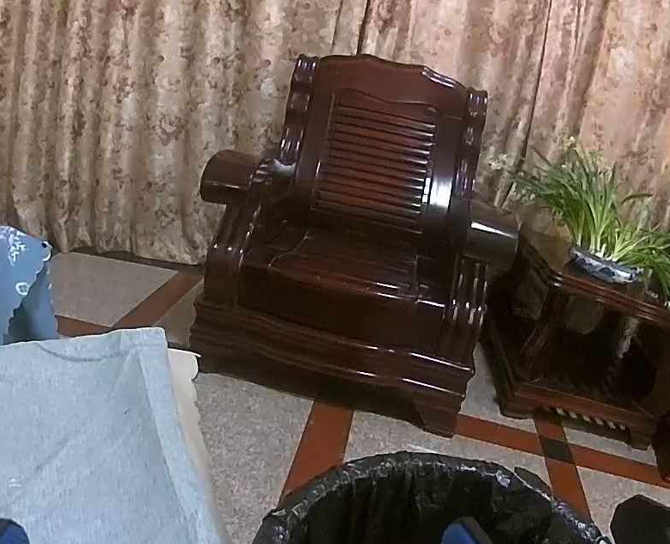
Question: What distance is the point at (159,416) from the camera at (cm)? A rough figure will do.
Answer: 45 centimetres.

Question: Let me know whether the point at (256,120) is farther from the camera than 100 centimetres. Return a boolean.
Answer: True

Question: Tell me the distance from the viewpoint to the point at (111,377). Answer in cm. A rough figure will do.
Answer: 52 centimetres.

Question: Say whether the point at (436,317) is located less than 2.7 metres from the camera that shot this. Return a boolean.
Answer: True

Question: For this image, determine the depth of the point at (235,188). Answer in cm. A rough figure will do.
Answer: 136 centimetres.

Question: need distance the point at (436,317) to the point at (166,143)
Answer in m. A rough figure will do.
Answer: 1.43 metres.

